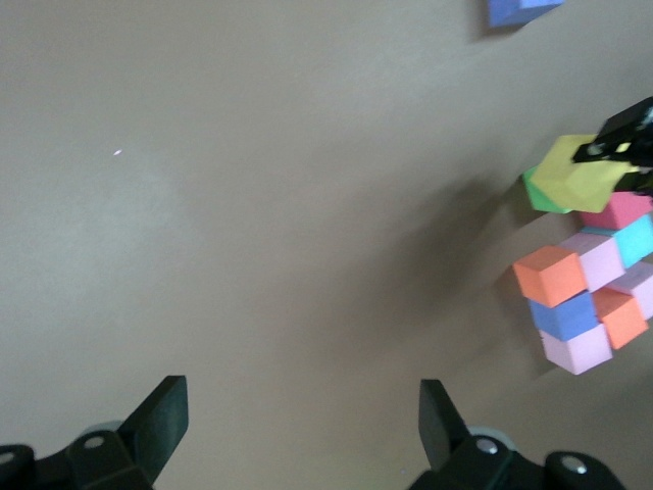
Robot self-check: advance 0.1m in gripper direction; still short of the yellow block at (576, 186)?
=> yes
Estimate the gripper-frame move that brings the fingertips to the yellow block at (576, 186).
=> Using the gripper's own axes, the move from the fingertips to the yellow block at (576, 186) is 294mm right, 109mm up and 297mm forward.
